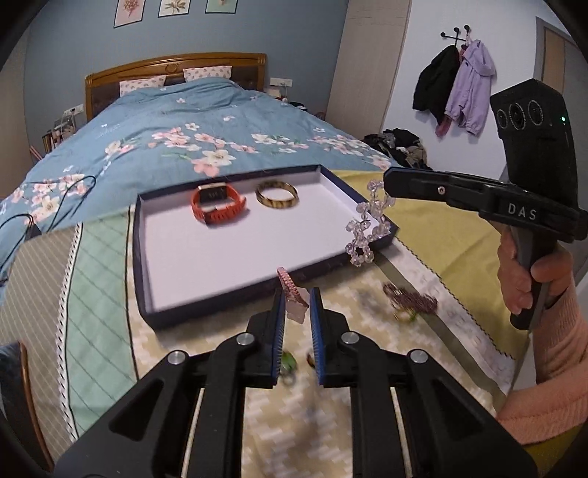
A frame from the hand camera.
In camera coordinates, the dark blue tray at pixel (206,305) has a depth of 17 cm.
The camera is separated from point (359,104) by 200 cm.
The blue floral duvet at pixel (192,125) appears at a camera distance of 77 cm.
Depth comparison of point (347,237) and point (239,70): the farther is point (239,70).
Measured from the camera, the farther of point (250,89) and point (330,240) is point (250,89).
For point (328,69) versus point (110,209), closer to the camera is point (110,209).
